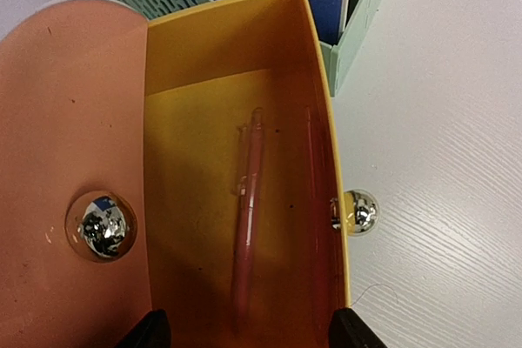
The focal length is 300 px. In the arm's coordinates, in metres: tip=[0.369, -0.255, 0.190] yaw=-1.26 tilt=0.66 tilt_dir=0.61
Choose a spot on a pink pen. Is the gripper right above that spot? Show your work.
Pink pen: at (241, 284)
Where the gripper would land: (278, 287)
Offset right in the image ≈ -0.023 m
Offset up in the image ≈ 0.001 m
Image right, in the arm's axes = (cos(yaw), sin(yaw)) = (cos(-1.26), sin(-1.26)) = (0.306, -0.952)
Image up, in the arm's axes = (-sin(yaw), cos(yaw)) = (0.952, 0.306)
Move = offset right × image right + offset up × image up = -0.023 × (0.306, -0.952) + 0.001 × (0.952, 0.306) = (-0.006, 0.022) m
Goal = tip + move = (0.369, -0.255) + (-0.006, 0.022) = (0.363, -0.233) m
Distance to move = √((-0.006)² + 0.022²) = 0.023 m
Lined up (within 0.02 m)? 0.023 ≥ 0.02, so no
